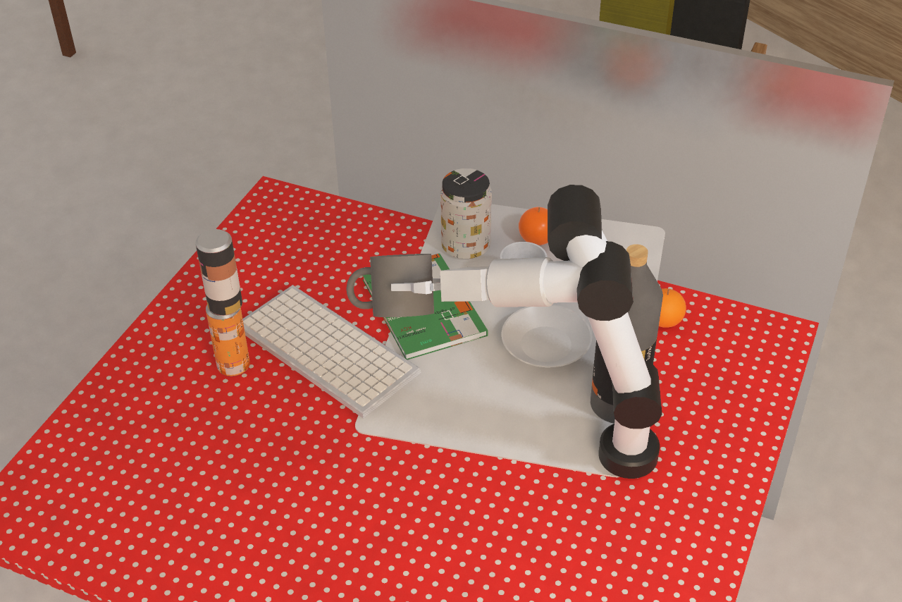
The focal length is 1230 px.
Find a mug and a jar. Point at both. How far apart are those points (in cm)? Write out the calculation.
Mug: at (390, 275), depth: about 159.6 cm
Jar: at (466, 213), depth: about 210.1 cm
Gap in the image plane: about 15.6 cm
Depth gap = 210.1 - 159.6 = 50.5 cm
Straight-line distance = sqrt(gap in the image plane^2 + depth gap^2) = sqrt(15.6^2 + 50.5^2) = 52.9 cm
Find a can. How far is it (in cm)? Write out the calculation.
Pixel: (219, 272)
Edge pixels: (201, 275), (236, 269)
Apparent span = sqrt((236 - 201)^2 + (275 - 269)^2) = 36 px
Real span: about 5.2 cm
Depth = focal length * real span / apparent span = 1230 * 5.2 / 36 = 177.7 cm
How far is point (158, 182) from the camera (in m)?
3.837
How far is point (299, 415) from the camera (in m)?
1.913
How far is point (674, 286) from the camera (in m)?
2.123
